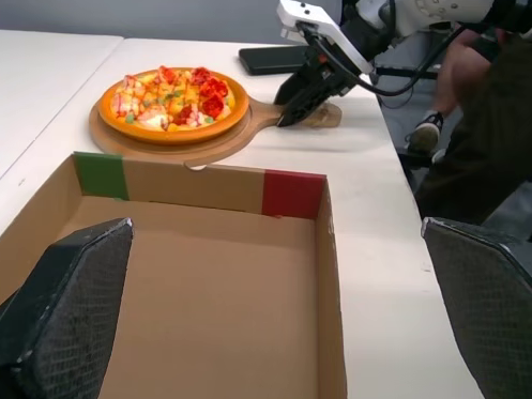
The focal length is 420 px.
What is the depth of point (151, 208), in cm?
36.6
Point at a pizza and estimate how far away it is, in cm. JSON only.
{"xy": [166, 100], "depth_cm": 46.8}
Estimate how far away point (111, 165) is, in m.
0.35
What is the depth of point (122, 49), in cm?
65.2
